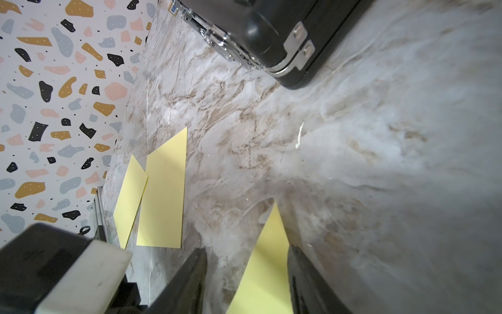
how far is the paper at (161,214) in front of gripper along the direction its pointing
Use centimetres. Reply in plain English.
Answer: The fingertips would draw even with the paper at (161,214) after a forward move of 12.5 centimetres.
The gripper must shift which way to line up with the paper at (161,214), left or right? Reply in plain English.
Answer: To center on the paper at (161,214), the arm must translate left.
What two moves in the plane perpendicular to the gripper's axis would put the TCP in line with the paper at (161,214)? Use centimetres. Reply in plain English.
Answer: To center the paper at (161,214) on the tool axis, the gripper moves 12.4 centimetres left and 9.2 centimetres down.
